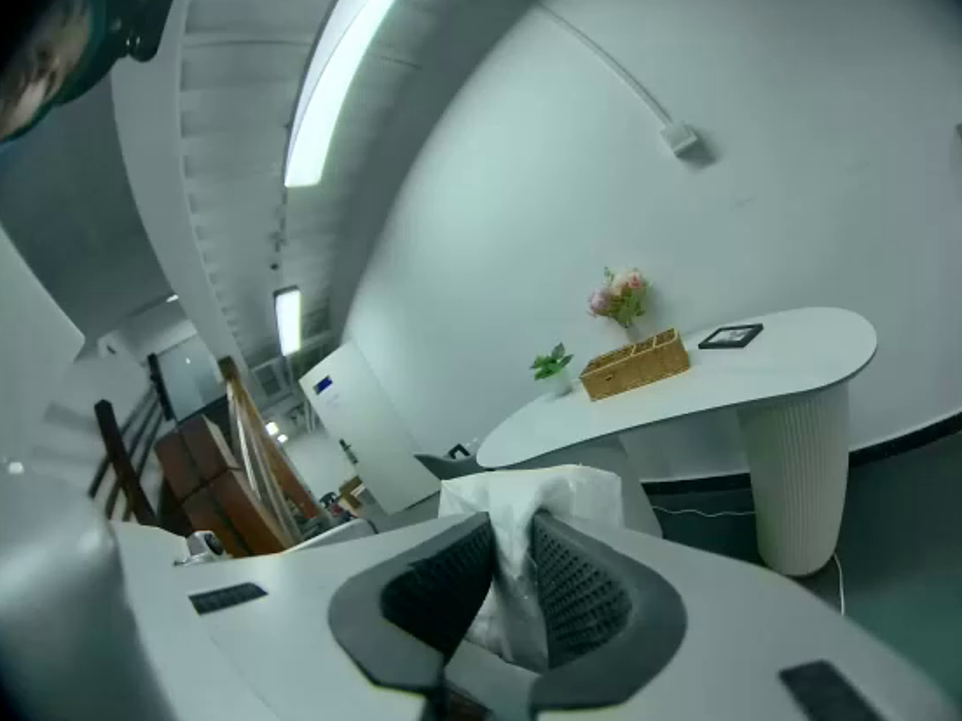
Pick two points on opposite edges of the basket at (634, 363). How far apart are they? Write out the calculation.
True size ≈ 31.4 cm
Opposite edges: (584, 385), (684, 347)
Size in pixels = √((684 - 584)² + (385 - 347)²) = 107 px
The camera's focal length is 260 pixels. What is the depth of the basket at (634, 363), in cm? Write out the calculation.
Distance = focal length × true size / size in pixels = 260 × 31.4 / 107 = 76.3 cm
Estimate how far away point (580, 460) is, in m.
0.678
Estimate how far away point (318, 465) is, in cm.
345.1
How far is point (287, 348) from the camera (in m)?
2.335
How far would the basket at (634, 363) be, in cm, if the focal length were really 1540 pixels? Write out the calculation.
Distance = focal length × true size / size in pixels = 1540 × 31.4 / 107 = 451.9 cm
